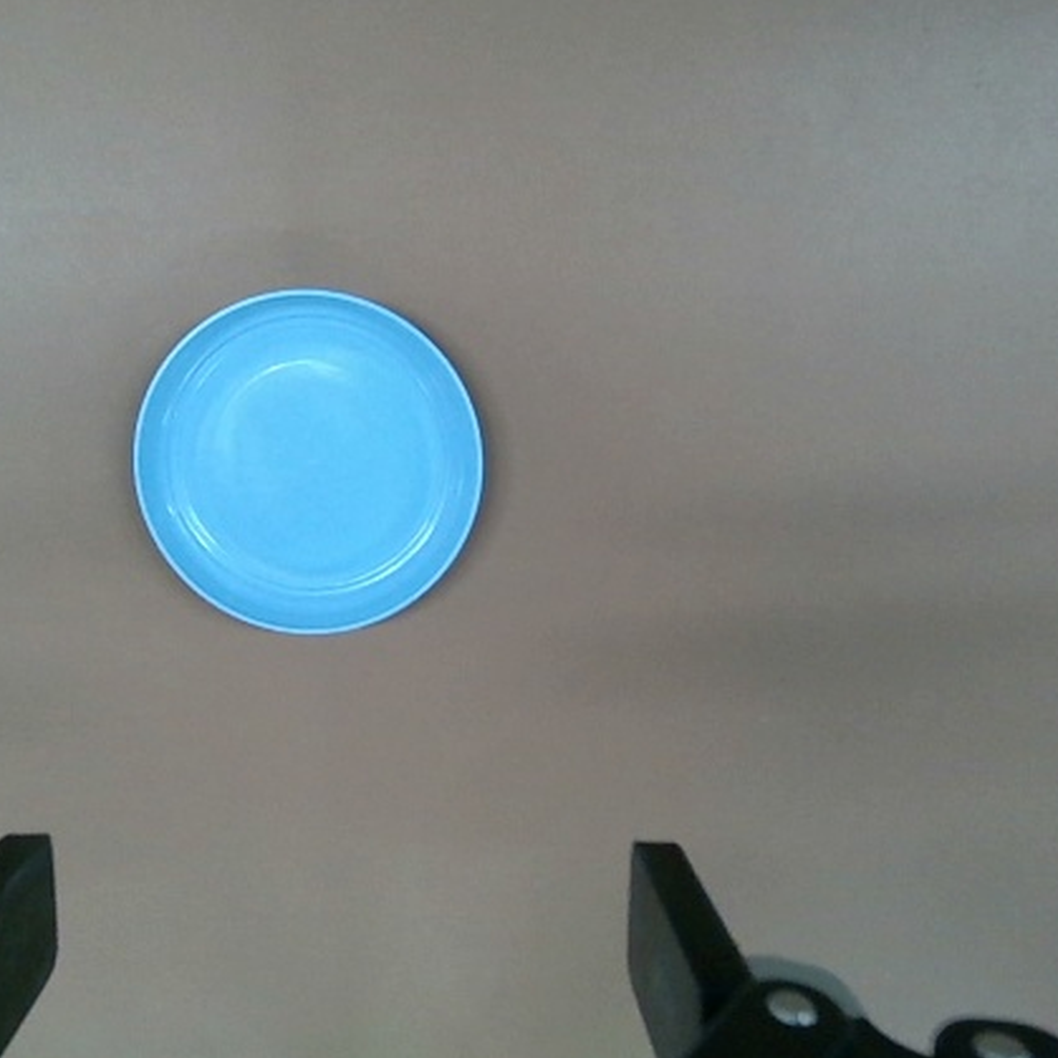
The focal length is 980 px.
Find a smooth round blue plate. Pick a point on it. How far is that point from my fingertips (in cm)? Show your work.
Where the fingertips would meet: pixel (351, 859), depth ≈ 16.4 cm
Smooth round blue plate: pixel (314, 460), depth ≈ 57.9 cm
Ahead = object depth - fingertip depth = 57.9 - 16.4 = 41.5 cm
Right of the fingertips ≈ -4.9 cm
Down from the fingertips ≈ -8.5 cm
Straight-line distance = sqrt(ahead^2 + right^2 + down^2) = sqrt(41.5^2 + (-4.9)^2 + (-8.5)^2) = 42.6 cm
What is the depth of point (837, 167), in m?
0.547
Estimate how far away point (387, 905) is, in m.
0.636
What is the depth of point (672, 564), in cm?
59.1
